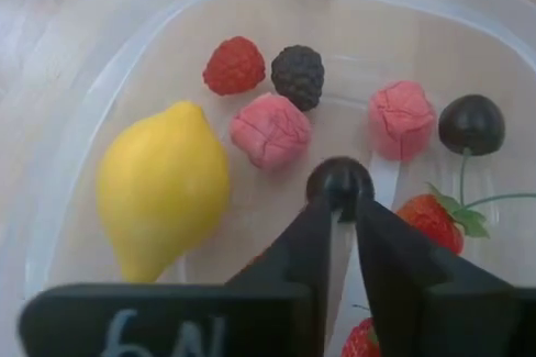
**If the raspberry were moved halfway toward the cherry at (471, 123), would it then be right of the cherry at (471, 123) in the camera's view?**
no

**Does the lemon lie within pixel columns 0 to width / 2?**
yes

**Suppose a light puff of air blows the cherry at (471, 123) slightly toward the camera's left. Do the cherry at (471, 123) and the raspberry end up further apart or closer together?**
closer together

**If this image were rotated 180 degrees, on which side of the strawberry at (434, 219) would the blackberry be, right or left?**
right

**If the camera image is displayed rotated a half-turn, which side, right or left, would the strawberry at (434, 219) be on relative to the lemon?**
left

